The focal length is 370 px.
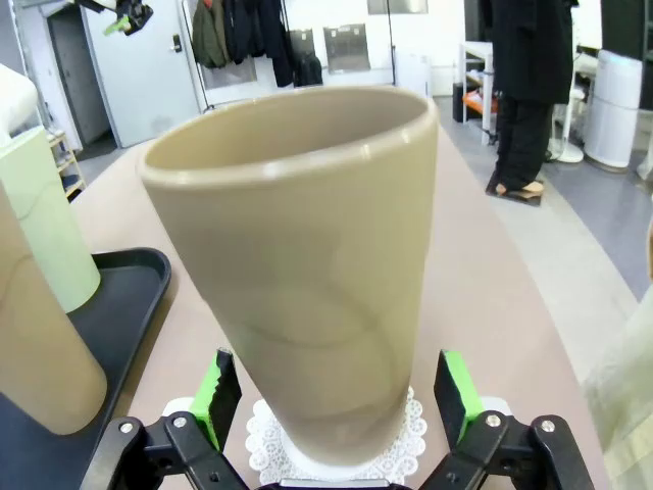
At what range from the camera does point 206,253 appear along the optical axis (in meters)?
0.082

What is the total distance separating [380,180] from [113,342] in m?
0.261

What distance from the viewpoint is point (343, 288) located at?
0.087 meters

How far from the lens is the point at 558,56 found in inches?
50.68

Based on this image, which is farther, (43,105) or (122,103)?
(122,103)

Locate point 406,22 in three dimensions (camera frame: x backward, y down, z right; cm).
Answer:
(-310.4, -229.1, 77.1)

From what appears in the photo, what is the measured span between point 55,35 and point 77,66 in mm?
616

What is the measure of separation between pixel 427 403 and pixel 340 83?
3845 mm

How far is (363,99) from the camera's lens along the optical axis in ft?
0.391

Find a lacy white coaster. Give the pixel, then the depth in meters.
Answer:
[267,442], 0.180 meters

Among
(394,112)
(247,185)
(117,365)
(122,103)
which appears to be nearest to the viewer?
(247,185)

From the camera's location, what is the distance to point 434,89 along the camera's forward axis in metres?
3.528

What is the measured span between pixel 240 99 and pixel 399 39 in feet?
5.864

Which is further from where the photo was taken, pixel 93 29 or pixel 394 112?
pixel 93 29

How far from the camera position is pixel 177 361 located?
0.757 ft

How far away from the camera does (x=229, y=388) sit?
0.122m

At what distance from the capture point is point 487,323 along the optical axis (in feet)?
0.739

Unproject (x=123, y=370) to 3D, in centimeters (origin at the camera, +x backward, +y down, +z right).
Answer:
(-21.1, 7.6, -13.6)
